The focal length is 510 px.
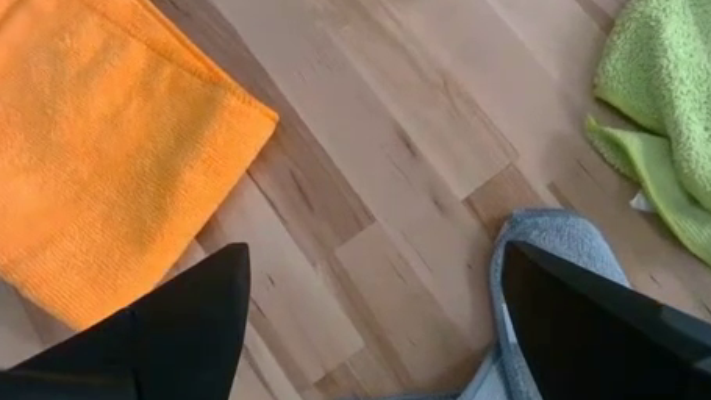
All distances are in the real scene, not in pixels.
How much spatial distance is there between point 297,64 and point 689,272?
0.244 meters

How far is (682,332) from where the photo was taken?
6.9cm

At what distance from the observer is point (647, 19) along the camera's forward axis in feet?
0.908

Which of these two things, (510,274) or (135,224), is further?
(135,224)

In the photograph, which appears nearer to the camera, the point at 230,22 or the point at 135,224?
the point at 135,224

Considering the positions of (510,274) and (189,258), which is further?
(189,258)

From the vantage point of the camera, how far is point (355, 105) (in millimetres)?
292

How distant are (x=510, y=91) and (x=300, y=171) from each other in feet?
0.425

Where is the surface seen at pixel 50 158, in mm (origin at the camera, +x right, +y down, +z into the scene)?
(-168, -23, 269)

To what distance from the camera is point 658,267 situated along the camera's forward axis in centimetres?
27.9

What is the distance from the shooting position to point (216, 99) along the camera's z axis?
274 mm

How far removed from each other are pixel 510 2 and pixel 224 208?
209 millimetres

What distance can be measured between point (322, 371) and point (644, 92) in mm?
230

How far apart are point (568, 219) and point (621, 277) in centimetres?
3.7

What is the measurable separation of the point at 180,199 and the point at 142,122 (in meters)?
0.052

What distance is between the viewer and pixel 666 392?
64 millimetres

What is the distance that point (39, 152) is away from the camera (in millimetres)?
268

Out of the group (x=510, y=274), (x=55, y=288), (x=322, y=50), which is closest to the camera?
(x=510, y=274)

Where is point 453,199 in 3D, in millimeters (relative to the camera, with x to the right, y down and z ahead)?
(54, -1, 284)

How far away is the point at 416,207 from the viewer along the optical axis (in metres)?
0.283

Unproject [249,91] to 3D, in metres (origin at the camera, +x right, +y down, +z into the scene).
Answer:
(-0.062, -0.064, 0.292)

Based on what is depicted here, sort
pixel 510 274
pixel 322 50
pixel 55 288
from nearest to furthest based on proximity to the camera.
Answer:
pixel 510 274
pixel 55 288
pixel 322 50

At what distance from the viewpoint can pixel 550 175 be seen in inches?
11.29
